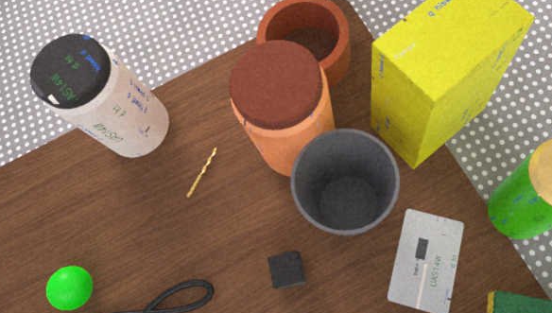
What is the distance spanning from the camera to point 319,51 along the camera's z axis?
534 mm

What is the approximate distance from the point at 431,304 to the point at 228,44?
34.5 centimetres

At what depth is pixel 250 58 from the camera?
38.2 centimetres

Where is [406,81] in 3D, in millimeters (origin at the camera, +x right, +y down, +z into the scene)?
(92, -53, 339)

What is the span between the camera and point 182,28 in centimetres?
57.7

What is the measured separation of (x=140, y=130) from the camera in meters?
0.484

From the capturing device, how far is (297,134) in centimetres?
38.2

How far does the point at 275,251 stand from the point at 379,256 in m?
0.098

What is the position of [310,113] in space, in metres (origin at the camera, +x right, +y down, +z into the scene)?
(0.026, -0.033, 0.370)

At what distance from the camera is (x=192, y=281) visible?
0.476 meters

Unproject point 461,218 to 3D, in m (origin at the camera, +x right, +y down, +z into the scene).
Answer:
(0.174, 0.058, 0.455)

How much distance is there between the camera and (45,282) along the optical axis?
50.8 cm

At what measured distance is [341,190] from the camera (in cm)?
47.9

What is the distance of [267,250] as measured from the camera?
0.479m
